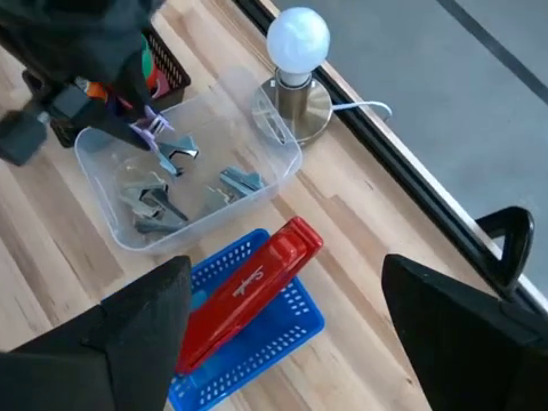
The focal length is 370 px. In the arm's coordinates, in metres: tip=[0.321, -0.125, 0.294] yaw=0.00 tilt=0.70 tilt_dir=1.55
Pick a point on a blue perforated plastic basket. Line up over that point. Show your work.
Blue perforated plastic basket: pixel (279, 331)
Where the gripper would land: (264, 318)
Error right in the image ≈ 0.015 m
Error up in the image ≈ -0.013 m
Image right, in the arm's axes = (cos(yaw), sin(yaw)) = (cos(0.00), sin(0.00)) = (1.000, 0.000)
Image up, in the arm's axes = (-sin(yaw), cos(yaw)) = (0.000, 1.000)
Move = error right × image right + error up × image up = 0.015 × (1.000, 0.000) + (-0.013) × (0.000, 1.000) = (0.015, -0.013) m
New position = tip + move = (0.321, -0.125) + (0.015, -0.013) = (0.336, -0.138) m
Length of the move = √(0.015² + (-0.013)²) = 0.01985 m
Lined up before the move (within 0.02 m)? 0.01985 < 0.02, so yes
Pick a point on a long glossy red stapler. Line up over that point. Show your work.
Long glossy red stapler: pixel (246, 290)
Where the gripper would land: (264, 318)
Error right in the image ≈ -0.019 m
Error up in the image ≈ 0.017 m
Image right, in the arm's axes = (cos(yaw), sin(yaw)) = (cos(0.00), sin(0.00)) = (1.000, 0.000)
Image up, in the arm's axes = (-sin(yaw), cos(yaw)) = (0.000, 1.000)
Move = error right × image right + error up × image up = -0.019 × (1.000, 0.000) + 0.017 × (0.000, 1.000) = (-0.019, 0.017) m
New position = tip + move = (0.321, -0.125) + (-0.019, 0.017) = (0.302, -0.108) m
Length of the move = √((-0.019)² + 0.017²) = 0.025 m
Lined up before the move (within 0.02 m)? 0.025 ≥ 0.02, so no
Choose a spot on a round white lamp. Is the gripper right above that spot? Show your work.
Round white lamp: pixel (298, 41)
Where the gripper would land: (264, 318)
Error right in the image ≈ 0.026 m
Error up in the image ≈ 0.231 m
Image right, in the arm's axes = (cos(yaw), sin(yaw)) = (cos(0.00), sin(0.00)) = (1.000, 0.000)
Image up, in the arm's axes = (-sin(yaw), cos(yaw)) = (0.000, 1.000)
Move = error right × image right + error up × image up = 0.026 × (1.000, 0.000) + 0.231 × (0.000, 1.000) = (0.026, 0.231) m
New position = tip + move = (0.321, -0.125) + (0.026, 0.231) = (0.347, 0.106) m
Length of the move = √(0.026² + 0.231²) = 0.232 m
Lined up (within 0.02 m)? 0.232 ≥ 0.02, so no
